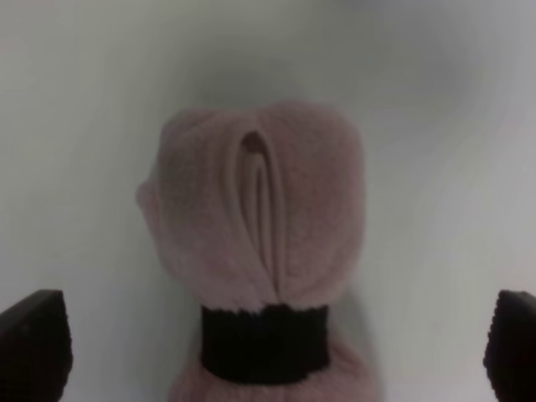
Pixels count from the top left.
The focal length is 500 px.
Q: Compute the distance along the gripper's forward axis from the finger tips to the towel located at <260, 210>.
A: 0.076 m forward.
Q: What's the horizontal offset of the towel located at <260, 210> from the tool tip in this view?
A: Roughly 0.006 m left.
